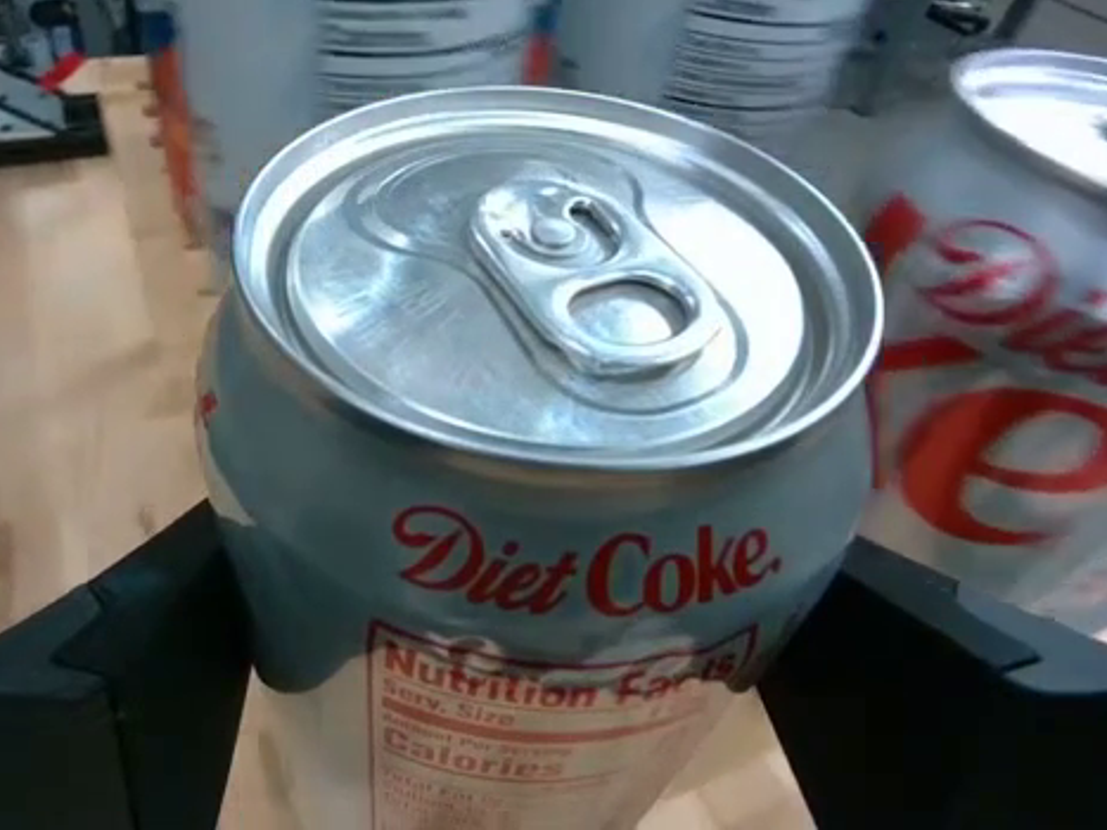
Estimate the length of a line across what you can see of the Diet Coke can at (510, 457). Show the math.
Real size ≈ 6.2 cm
Opposite edges: (202, 457), (868, 457)
Apparent size = 868 - 202 = 666 px
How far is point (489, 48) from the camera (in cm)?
10.9
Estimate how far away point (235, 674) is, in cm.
8.8
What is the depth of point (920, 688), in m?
0.068
